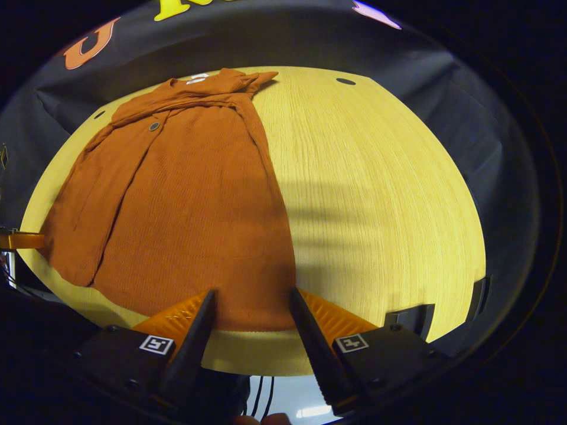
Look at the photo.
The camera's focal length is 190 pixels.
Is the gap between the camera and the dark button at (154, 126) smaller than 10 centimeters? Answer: No.
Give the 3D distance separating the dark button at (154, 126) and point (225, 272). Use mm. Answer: The distance is about 287 millimeters.
